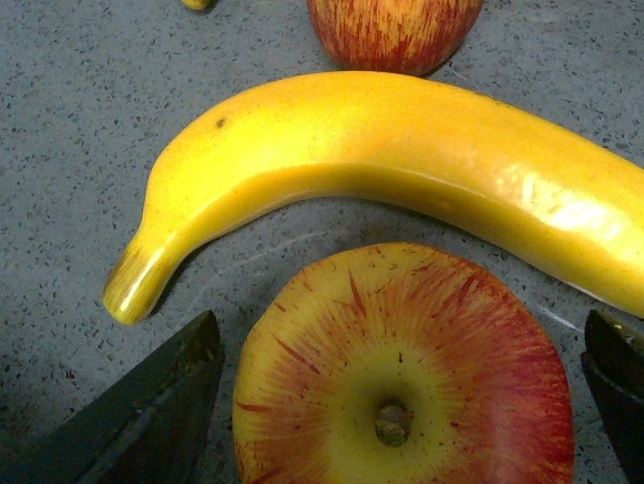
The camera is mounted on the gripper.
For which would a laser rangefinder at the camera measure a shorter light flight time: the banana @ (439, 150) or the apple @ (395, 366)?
the apple
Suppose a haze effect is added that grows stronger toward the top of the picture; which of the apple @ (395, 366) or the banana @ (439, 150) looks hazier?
the banana
